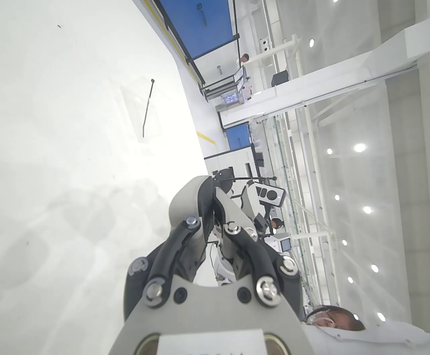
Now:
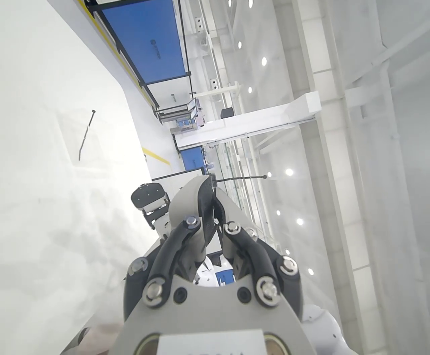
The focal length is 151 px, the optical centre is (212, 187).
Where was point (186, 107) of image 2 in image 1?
[232, 78]
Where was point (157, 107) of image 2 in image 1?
[203, 84]
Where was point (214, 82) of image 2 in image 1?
[265, 42]
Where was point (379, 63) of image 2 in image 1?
out of view
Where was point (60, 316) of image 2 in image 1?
hidden
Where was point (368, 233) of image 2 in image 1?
out of view
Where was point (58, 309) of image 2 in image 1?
hidden
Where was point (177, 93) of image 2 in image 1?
[223, 63]
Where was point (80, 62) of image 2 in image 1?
[136, 28]
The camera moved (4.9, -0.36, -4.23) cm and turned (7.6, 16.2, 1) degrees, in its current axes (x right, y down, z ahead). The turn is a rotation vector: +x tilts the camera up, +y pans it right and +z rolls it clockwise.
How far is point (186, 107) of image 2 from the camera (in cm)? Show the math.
In image 1: (232, 78)
Lens distortion: small
With the camera's turn undone = (232, 78) rotated by (-7.6, -16.2, -1) degrees = (187, 106)
Parallax in x = 187 - 186 = 1 px, too small to triangulate
Depth ≈ 357.9 cm
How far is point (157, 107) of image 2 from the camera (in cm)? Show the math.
In image 1: (203, 84)
Lens distortion: small
With the camera's turn undone = (203, 84) rotated by (-7.6, -16.2, -1) degrees = (159, 107)
Parallax in x = 159 - 157 = 2 px, too small to triangulate
Depth ≈ 339.6 cm
